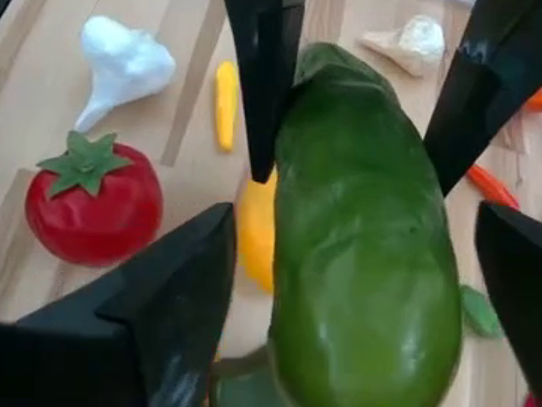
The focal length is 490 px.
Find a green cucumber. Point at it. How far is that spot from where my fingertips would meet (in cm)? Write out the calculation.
Where the fingertips would meet: pixel (358, 225), depth ≈ 10.9 cm
Green cucumber: pixel (367, 311), depth ≈ 8.2 cm
Ahead = object depth - fingertip depth = 8.2 - 10.9 = -2.7 cm
Right of the fingertips ≈ -0.1 cm
Down from the fingertips ≈ 1.0 cm
Distance = √(ahead² + right² + down²) = √((-2.7)² + (-0.1)² + 1.0²) = 2.9 cm
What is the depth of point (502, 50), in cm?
11.5
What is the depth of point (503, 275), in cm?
9.3
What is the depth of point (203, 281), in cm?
8.3
